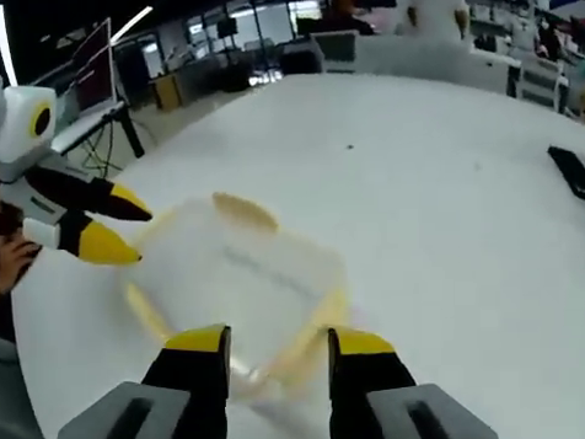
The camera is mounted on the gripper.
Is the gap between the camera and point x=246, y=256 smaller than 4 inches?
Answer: no
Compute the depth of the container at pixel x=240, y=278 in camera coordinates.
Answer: approximately 9.6 inches
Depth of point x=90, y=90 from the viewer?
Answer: approximately 20.8 inches
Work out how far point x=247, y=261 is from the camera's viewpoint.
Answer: approximately 10.2 inches
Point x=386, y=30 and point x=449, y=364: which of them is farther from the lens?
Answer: point x=386, y=30
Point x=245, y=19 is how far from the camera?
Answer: approximately 148.8 inches
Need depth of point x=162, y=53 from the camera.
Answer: approximately 157.0 inches
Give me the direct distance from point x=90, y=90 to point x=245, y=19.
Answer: approximately 185.0 inches
